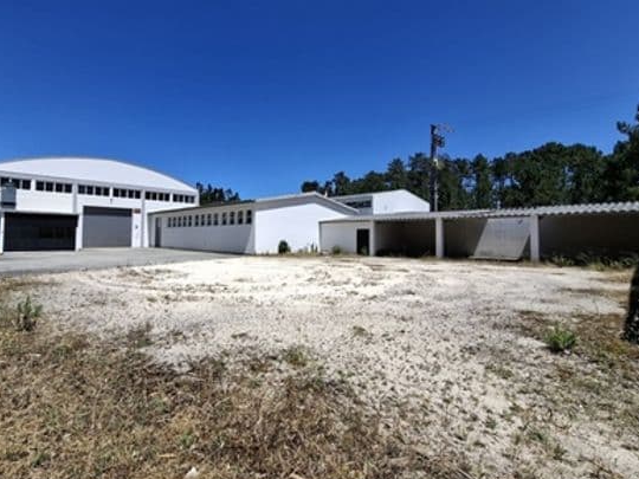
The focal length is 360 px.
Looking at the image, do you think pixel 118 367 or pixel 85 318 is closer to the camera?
pixel 118 367

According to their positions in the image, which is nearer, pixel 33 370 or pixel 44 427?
pixel 44 427

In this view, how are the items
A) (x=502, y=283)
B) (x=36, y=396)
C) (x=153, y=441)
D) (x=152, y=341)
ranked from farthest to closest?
1. (x=502, y=283)
2. (x=152, y=341)
3. (x=36, y=396)
4. (x=153, y=441)

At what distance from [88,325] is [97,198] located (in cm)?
2659

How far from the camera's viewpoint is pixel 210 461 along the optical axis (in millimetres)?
2220

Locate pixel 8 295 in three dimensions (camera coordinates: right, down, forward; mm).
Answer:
(-6643, 1188, 7057)

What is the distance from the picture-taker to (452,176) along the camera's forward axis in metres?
60.0

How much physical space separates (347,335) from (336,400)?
188cm

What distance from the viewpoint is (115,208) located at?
91.5ft

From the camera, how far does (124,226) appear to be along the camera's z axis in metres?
28.4

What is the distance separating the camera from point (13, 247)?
23026 mm

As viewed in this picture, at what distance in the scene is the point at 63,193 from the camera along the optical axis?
25188 mm

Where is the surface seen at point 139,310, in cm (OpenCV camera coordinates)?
(-324, 126, 612)

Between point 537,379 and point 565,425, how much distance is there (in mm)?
891

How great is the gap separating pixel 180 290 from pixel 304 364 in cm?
543

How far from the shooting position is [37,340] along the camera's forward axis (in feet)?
14.2

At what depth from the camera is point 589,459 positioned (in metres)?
2.47

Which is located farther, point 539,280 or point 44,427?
point 539,280

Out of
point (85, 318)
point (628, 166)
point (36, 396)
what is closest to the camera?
point (36, 396)

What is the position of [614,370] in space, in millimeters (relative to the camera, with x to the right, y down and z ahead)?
(2951, 1318, 3971)

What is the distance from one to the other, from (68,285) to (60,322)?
4.25m

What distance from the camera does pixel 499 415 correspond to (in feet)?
9.75

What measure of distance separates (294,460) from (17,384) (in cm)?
273
